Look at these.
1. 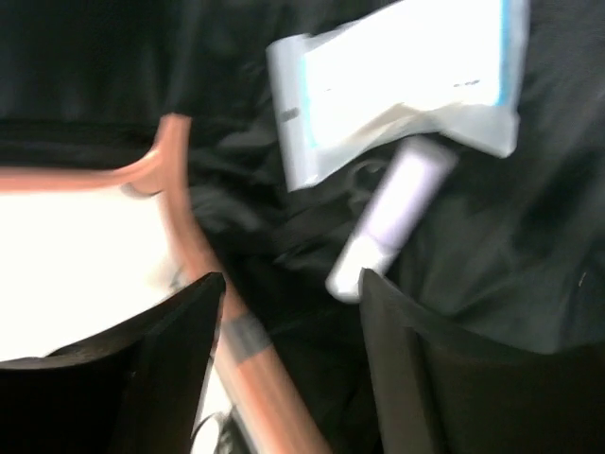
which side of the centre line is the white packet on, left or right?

right

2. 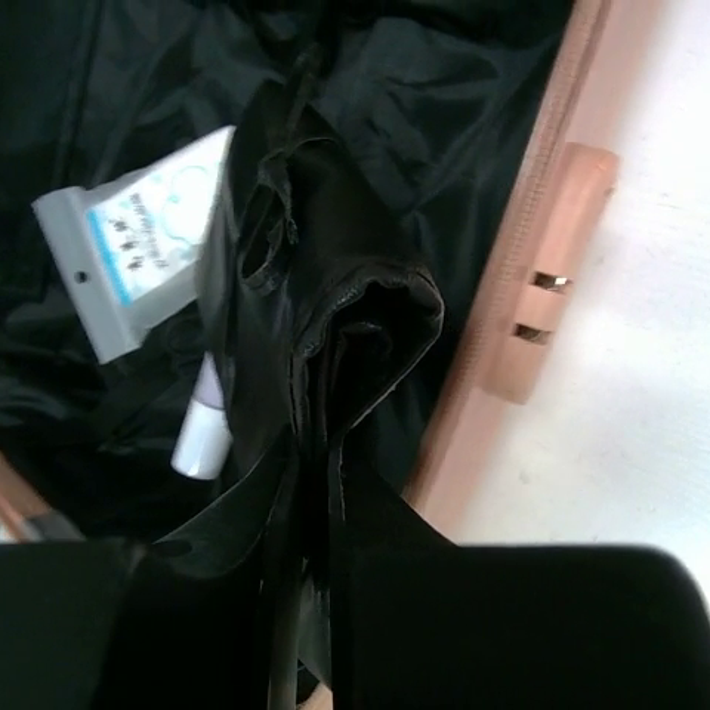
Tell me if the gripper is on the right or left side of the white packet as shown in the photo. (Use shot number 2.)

right

